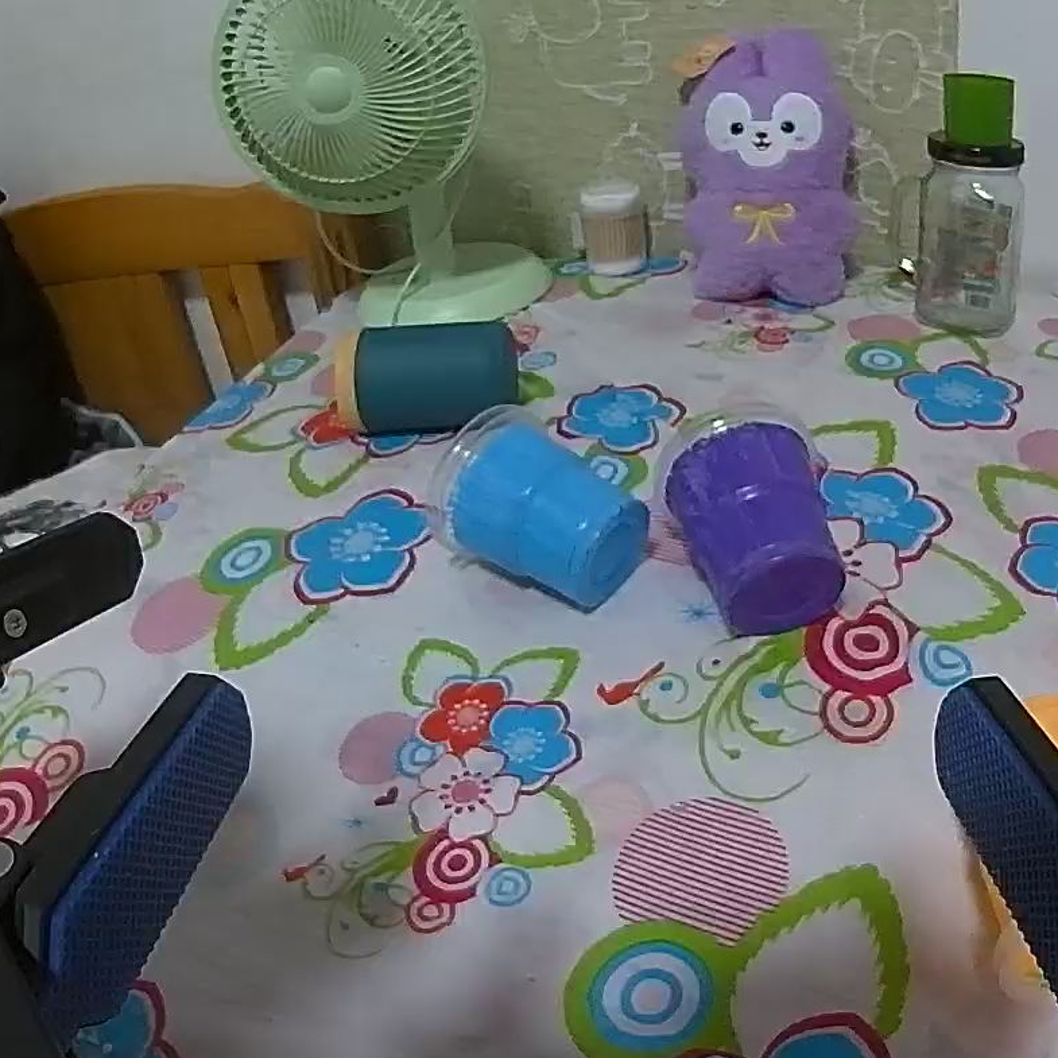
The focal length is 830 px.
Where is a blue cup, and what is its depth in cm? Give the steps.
Position in the image: (543, 511)
Endpoints: (458, 466), (638, 564)
Apparent span = √((638 - 458)² + (564 - 466)²) = 205 px
True span ≈ 9.2 cm
Distance from the camera = focal length × true span / apparent span = 830 × 9.2 / 205 = 37.2 cm
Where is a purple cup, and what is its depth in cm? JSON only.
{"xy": [750, 529], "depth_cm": 32.6}
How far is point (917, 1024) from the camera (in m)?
0.191
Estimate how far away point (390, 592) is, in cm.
39.5
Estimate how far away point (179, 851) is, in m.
0.085
